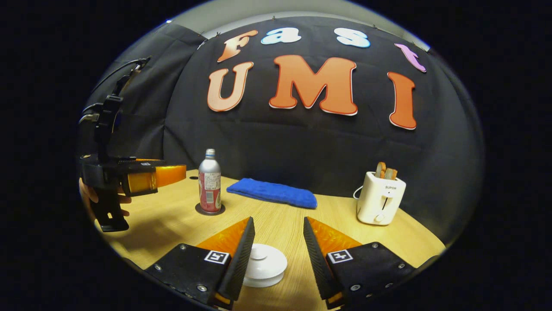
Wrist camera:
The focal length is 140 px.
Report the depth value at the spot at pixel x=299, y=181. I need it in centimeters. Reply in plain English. About 61.5 cm from the camera.
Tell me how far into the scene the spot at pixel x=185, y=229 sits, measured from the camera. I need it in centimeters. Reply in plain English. 23.7 cm from the camera.
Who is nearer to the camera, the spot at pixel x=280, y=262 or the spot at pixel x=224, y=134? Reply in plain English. The spot at pixel x=280, y=262, by the look of it.
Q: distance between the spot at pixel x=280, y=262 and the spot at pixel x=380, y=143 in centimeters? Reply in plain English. My estimate is 56.1 cm.
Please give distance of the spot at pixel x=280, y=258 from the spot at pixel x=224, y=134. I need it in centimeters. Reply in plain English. About 67.0 cm, straight-line.
